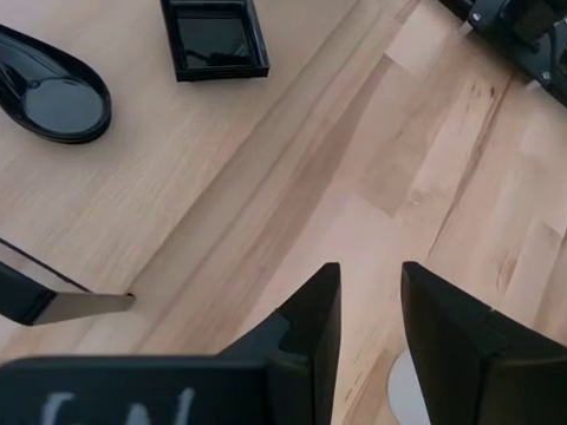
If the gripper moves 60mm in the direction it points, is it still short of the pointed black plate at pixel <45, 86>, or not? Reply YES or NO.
YES.
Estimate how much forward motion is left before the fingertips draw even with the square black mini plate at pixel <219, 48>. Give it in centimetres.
19.2
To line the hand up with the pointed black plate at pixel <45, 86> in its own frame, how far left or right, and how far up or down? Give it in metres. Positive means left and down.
[0.181, -0.051]
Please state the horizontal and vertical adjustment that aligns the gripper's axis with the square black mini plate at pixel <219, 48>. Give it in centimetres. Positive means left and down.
[9.4, -7.5]
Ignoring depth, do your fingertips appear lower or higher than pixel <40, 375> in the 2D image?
Higher.
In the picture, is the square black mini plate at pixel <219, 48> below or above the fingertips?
Above.
